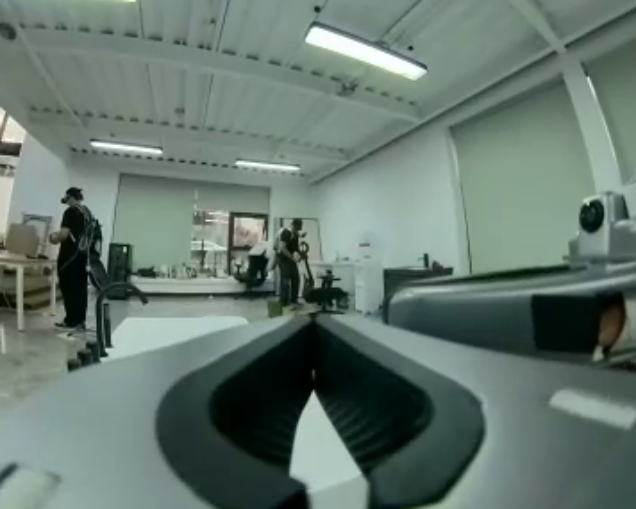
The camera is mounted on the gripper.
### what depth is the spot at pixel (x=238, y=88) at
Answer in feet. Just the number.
8.4

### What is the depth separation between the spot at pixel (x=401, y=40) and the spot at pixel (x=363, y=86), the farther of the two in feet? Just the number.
2.4

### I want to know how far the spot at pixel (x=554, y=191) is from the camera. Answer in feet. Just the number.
6.7

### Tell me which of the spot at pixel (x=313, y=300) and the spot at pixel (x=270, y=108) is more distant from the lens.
spot at pixel (x=313, y=300)

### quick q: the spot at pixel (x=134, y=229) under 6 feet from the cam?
nope

